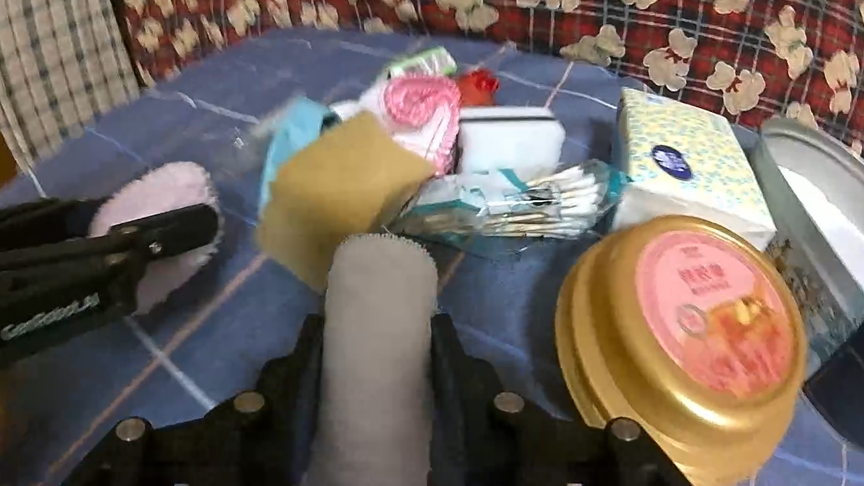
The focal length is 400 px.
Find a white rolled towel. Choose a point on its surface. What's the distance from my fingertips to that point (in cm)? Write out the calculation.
Where the fingertips would meet: at (377, 333), depth ≈ 12.9 cm
White rolled towel: at (377, 361), depth ≈ 9.9 cm
Forward = object depth - fingertip depth = 9.9 - 12.9 = -3.0 cm
Right of the fingertips ≈ 0.0 cm
Down from the fingertips ≈ -0.1 cm
Distance = √(forward² + right² + down²) = √((-3.0)² + 0.0² + (-0.1)²) = 3.0 cm
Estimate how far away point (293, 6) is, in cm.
57.0
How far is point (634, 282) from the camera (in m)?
0.11
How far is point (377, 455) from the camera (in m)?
0.09
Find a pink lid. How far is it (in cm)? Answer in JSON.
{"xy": [688, 328], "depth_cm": 9.5}
